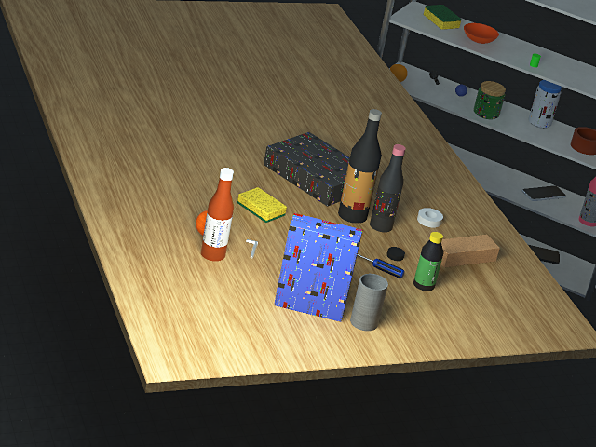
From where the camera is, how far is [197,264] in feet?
11.422

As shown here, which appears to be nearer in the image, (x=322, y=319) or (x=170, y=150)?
(x=322, y=319)

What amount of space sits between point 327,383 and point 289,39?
111.6cm

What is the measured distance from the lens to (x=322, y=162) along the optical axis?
3.877 metres

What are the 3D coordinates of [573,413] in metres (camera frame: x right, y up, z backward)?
(0.796, -0.548, -4.282)

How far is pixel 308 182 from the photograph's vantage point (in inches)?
150.65

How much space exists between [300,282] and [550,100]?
65.85 inches

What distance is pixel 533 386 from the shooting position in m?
4.360

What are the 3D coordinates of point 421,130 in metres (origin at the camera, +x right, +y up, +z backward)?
(0.354, 0.266, -4.253)

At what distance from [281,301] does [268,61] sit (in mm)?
1273

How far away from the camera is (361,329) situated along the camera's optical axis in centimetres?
336.6

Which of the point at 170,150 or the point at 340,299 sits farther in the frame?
the point at 170,150

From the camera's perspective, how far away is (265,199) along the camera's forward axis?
372.8cm

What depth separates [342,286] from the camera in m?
3.330

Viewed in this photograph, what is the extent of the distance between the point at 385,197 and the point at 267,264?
371mm

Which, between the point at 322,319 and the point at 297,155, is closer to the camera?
the point at 322,319

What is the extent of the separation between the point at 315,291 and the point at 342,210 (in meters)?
0.455

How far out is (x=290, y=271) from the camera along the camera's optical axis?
333.6 cm

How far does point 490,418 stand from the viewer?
4194 mm

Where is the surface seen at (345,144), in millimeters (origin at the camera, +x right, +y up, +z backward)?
(130, 218, -4103)

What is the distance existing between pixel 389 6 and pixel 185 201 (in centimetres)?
131.9
